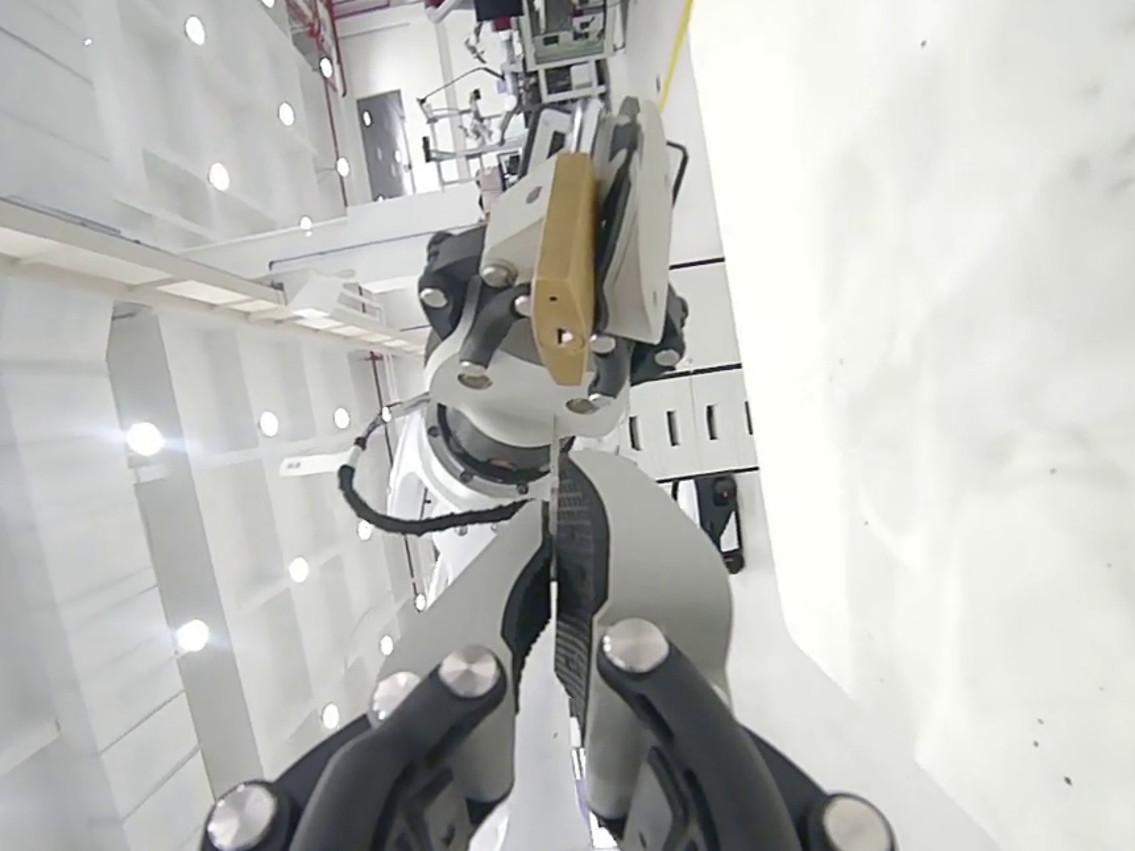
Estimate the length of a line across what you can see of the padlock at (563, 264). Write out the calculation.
Real span ≈ 6.7 cm
Endpoints: (562, 383), (565, 153)
Span in the image = √((565 - 562)² + (383 - 153)²) = 230 px
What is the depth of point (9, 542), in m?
3.434
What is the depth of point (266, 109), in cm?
616.3
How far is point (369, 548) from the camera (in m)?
7.521
